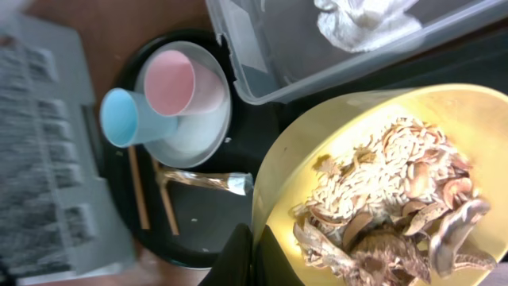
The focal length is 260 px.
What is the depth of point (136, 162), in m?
0.460
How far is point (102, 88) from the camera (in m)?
0.500
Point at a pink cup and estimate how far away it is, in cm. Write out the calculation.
Pixel: (184, 87)
Opposite edges: (144, 83), (221, 83)
Apparent size = 221 - 144 = 77 px
True size ≈ 9.4 cm
Depth = focal length × true size / apparent size = 260 × 9.4 / 77 = 31.7 cm
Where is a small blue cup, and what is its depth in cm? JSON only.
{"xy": [128, 132], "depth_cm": 36.8}
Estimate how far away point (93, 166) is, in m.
0.470
